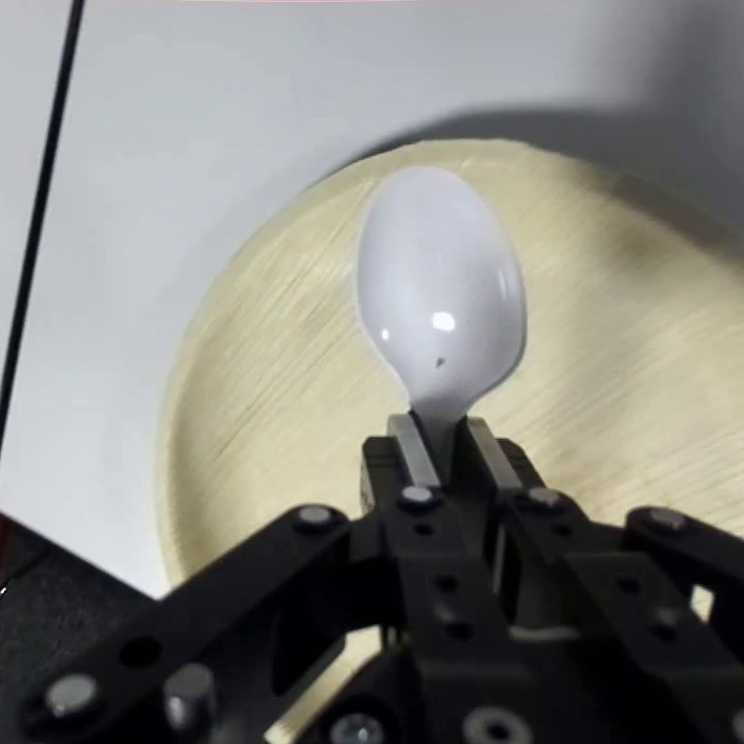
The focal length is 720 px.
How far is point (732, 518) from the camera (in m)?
0.241
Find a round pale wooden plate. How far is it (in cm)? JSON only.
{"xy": [683, 403], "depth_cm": 24.4}
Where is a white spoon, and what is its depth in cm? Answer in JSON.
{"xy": [440, 296], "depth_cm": 16.6}
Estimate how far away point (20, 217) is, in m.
0.353
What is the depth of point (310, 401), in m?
0.300
